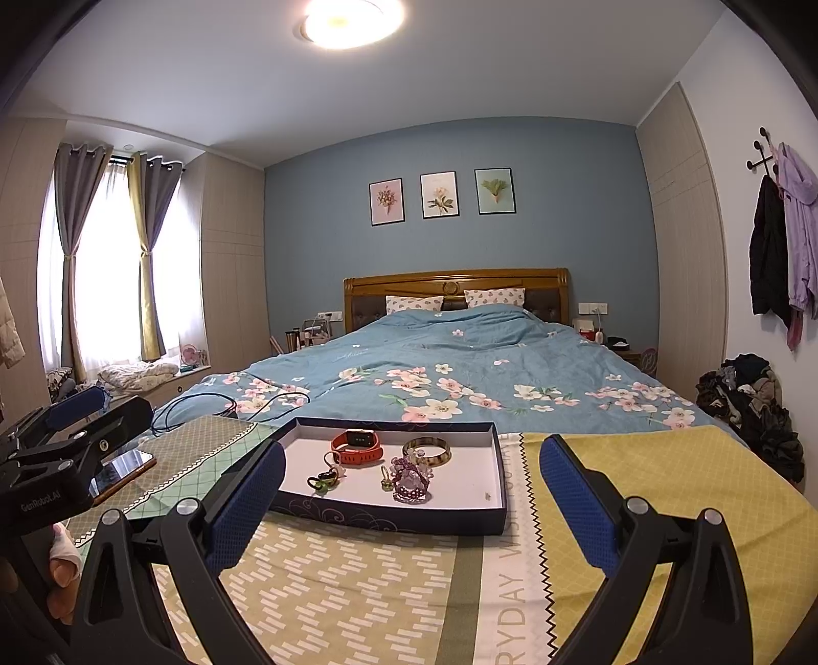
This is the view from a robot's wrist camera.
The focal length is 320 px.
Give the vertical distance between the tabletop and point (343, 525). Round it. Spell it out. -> zero centimetres
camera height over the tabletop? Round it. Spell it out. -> twenty-one centimetres
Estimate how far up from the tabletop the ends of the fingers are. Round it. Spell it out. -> fifteen centimetres
